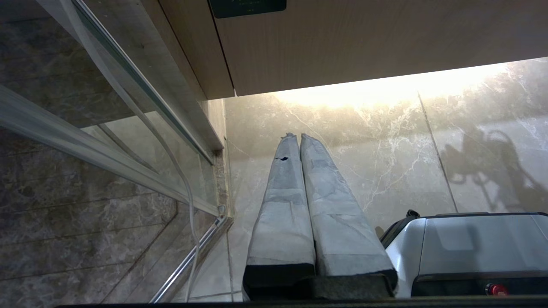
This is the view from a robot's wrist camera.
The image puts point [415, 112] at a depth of 73.6 cm.
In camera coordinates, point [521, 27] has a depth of 45.6 cm.
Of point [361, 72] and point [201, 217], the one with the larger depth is point [201, 217].
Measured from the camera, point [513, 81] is 76.3 cm away.
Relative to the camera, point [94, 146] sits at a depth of 20.2 cm.
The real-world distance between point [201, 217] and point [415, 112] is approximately 61.8 cm.
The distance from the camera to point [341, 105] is 75.0 cm.
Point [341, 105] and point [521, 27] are 38.7 cm apart.
